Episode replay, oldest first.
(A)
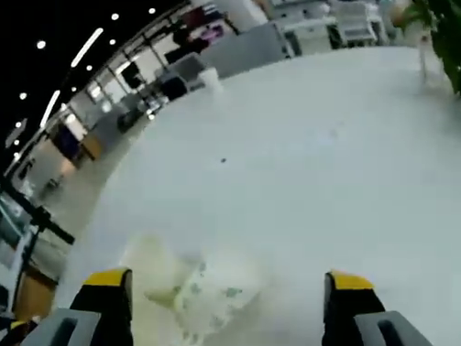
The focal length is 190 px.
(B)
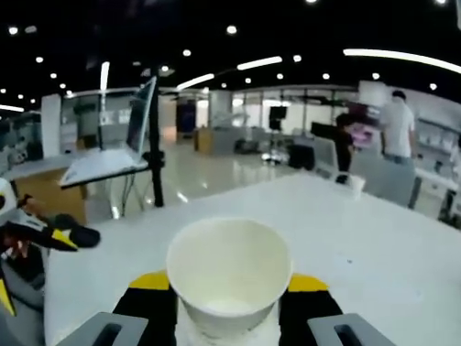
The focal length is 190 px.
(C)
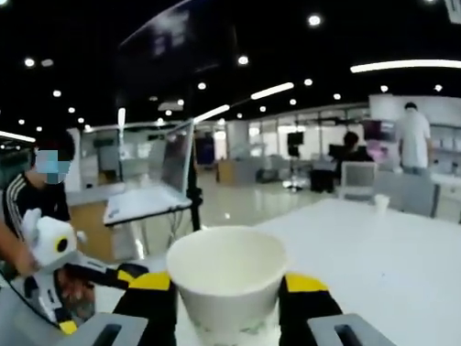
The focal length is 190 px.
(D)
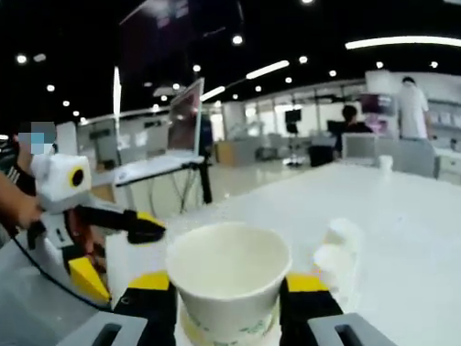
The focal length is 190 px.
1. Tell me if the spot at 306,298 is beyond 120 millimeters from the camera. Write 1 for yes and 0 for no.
0
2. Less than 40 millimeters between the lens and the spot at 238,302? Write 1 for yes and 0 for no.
0
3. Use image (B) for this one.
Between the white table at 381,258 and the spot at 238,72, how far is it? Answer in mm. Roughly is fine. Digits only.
6242
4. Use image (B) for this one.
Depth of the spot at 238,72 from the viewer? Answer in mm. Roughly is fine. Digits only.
5574
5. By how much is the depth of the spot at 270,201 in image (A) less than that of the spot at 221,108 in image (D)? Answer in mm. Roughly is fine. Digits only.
5768
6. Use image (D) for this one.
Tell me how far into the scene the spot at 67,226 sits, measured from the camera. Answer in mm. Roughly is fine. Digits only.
152
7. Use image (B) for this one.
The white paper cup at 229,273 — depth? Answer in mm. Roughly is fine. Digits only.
122
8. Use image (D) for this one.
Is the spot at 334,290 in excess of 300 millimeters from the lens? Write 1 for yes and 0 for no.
0
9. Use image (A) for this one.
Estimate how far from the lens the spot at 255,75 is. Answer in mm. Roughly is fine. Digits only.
690
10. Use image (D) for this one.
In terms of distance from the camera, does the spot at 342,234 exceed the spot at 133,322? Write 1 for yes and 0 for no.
1
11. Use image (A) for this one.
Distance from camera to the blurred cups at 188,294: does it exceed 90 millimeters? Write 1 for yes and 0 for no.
1
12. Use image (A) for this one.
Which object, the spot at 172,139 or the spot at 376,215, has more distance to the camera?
spot at 172,139
